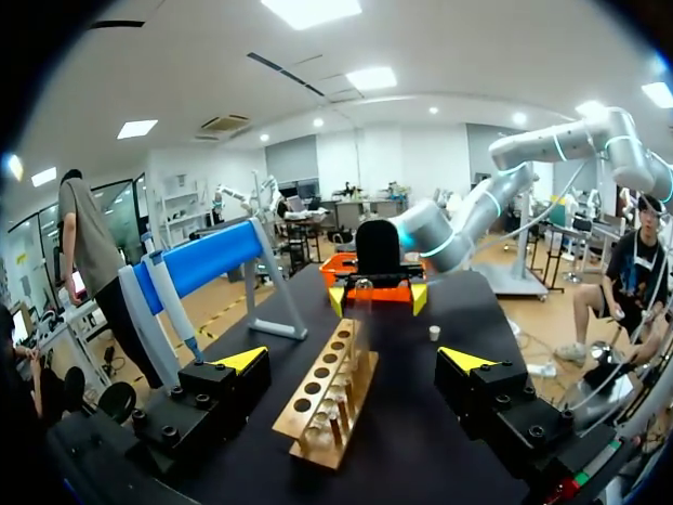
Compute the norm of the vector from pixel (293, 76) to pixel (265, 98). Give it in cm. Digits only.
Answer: 75.6
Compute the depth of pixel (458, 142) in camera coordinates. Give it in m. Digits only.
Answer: 4.274
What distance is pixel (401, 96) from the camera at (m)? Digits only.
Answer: 3.037
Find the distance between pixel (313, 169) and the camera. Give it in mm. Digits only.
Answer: 5726
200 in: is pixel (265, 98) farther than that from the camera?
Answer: no
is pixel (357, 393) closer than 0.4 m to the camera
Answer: yes
